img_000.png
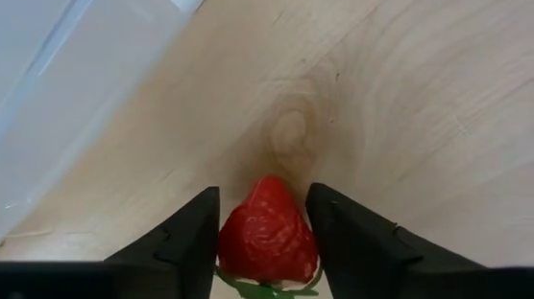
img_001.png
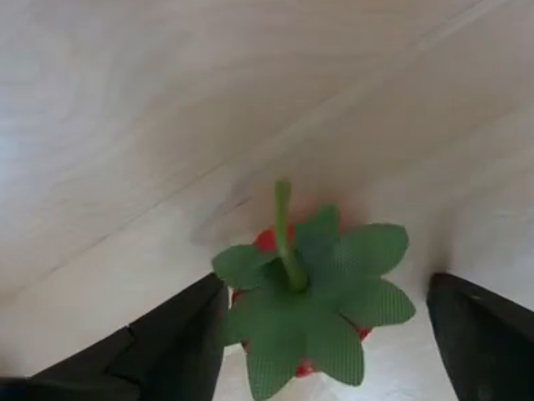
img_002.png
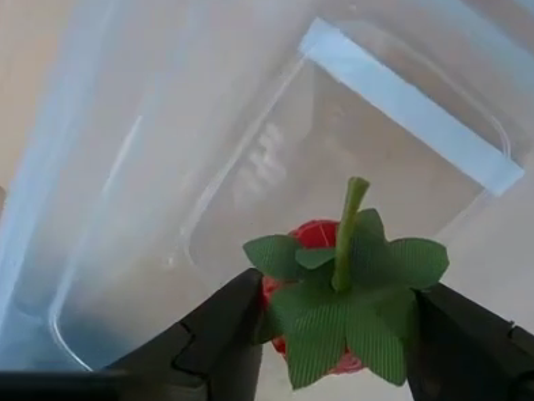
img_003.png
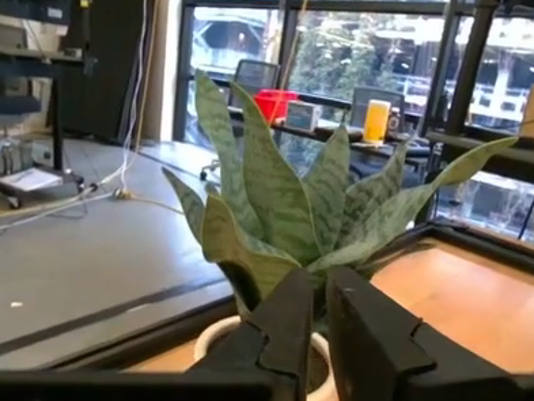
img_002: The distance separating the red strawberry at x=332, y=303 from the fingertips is 2.5 centimetres.
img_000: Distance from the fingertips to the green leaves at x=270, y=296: 3.2 centimetres.
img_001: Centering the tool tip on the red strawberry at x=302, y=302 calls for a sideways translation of 0.5 centimetres left.
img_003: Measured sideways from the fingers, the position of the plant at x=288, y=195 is 0.6 centimetres left.
